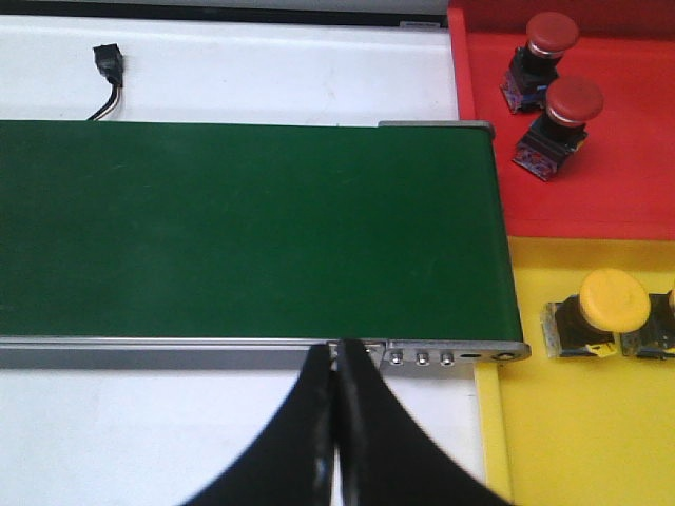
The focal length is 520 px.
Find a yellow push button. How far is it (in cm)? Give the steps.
Position in the image: (615, 305)
Endpoints: (610, 331), (619, 270)
Apparent size = sqrt((619 - 610)**2 + (331 - 270)**2) = 62 px
Physical size ~ 3.7 cm
Distance = focal length * physical size / apparent size = 520 * 3.7 / 62 = 31.0 cm
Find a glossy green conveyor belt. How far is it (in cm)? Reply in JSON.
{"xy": [143, 229], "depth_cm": 31.4}
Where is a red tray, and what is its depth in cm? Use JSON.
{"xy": [613, 192], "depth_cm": 41.0}
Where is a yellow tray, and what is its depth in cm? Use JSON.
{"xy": [580, 434], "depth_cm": 32.9}
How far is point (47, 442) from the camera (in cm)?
32.4
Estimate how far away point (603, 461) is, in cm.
32.2
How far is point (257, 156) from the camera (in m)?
0.34
